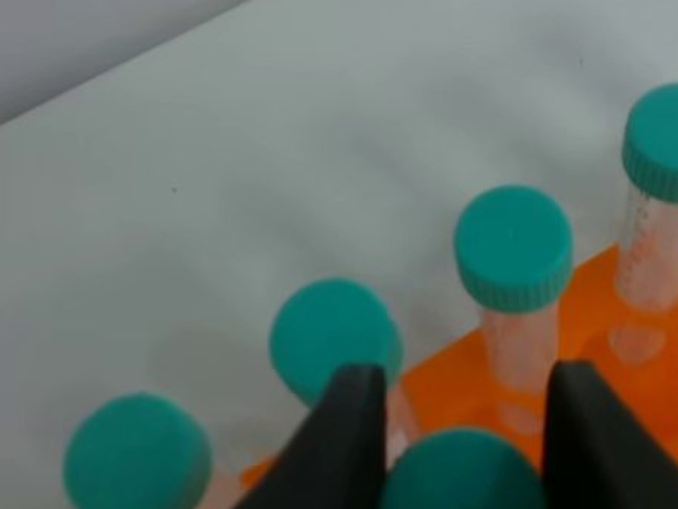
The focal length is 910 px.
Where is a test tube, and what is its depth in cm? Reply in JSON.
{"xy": [459, 502], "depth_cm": 10.7}
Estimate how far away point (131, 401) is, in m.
0.150
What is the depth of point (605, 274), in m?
0.229
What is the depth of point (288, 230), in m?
0.315
